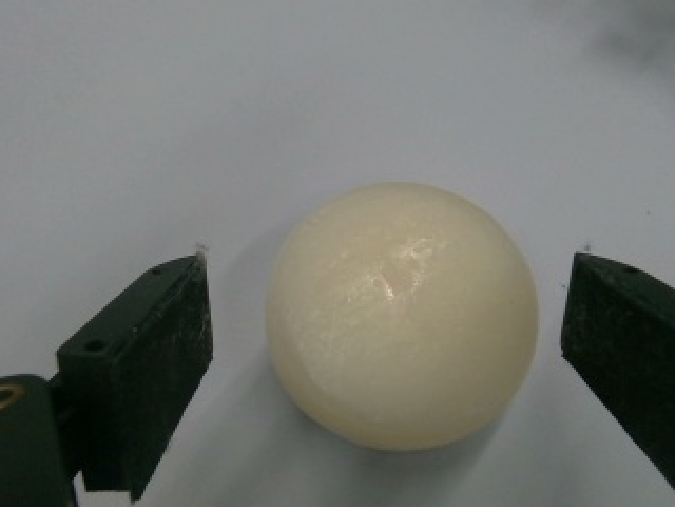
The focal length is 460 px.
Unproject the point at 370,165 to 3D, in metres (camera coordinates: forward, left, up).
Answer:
(0.165, -0.012, 0.032)

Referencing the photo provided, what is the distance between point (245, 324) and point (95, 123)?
103mm

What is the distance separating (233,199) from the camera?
0.159 m

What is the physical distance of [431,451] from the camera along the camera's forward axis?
0.123 m

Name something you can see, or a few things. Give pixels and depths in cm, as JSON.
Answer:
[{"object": "cream round ball", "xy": [403, 313], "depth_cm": 10.2}]

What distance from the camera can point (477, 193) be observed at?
0.526 feet

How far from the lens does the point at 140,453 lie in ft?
0.230

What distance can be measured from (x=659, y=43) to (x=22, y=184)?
26.1 centimetres

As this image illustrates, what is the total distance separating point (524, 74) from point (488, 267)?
0.117m

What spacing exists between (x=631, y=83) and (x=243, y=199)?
162mm

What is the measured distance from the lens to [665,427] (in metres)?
0.072

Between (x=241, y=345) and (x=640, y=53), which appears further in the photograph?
(x=640, y=53)

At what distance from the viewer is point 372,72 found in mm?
186

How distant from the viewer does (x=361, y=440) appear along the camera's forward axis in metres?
0.100

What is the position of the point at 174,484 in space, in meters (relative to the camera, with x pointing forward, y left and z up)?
(0.119, 0.043, -0.060)

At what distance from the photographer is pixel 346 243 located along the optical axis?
110mm

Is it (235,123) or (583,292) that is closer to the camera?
(583,292)

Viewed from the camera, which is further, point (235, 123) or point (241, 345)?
point (235, 123)
